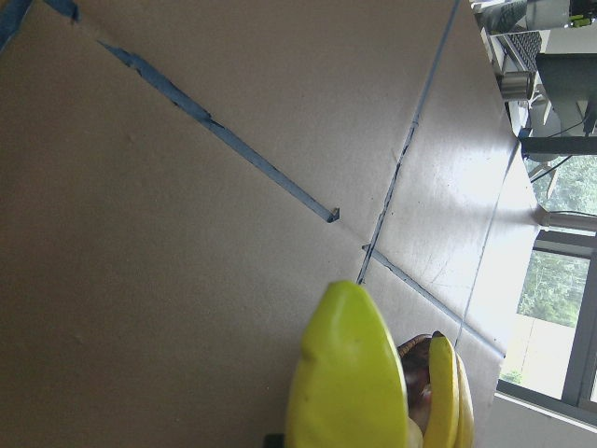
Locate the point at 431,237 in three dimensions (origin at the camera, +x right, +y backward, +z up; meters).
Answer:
(0.194, -0.636, -0.016)

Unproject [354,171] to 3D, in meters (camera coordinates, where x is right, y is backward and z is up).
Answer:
(0.058, -0.458, 0.058)

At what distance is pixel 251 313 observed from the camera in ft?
1.211

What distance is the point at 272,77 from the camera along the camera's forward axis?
34.9 centimetres

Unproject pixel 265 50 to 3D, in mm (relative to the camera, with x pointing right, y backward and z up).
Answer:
(-26, -339, 137)

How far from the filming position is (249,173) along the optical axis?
0.344 meters

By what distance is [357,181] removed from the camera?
46.5 cm

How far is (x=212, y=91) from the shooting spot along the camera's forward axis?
30.7cm

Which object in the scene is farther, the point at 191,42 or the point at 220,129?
the point at 220,129

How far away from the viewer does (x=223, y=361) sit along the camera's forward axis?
0.353m

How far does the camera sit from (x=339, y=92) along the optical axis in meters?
0.418

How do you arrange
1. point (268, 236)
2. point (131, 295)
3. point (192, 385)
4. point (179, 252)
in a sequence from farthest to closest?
point (268, 236), point (192, 385), point (179, 252), point (131, 295)

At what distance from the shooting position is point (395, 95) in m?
0.499

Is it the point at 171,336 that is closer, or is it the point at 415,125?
the point at 171,336

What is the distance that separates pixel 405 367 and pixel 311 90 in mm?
342

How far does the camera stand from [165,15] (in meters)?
0.271

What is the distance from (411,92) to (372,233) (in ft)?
0.592

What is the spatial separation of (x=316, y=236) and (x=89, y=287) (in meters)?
0.220

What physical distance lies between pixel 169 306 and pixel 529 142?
3.319 ft

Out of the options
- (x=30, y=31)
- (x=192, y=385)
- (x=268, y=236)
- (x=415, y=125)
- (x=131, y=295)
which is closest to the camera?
(x=30, y=31)

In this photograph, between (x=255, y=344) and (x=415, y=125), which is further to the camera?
(x=415, y=125)

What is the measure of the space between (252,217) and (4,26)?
0.200 meters

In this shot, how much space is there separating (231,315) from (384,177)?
0.255 meters
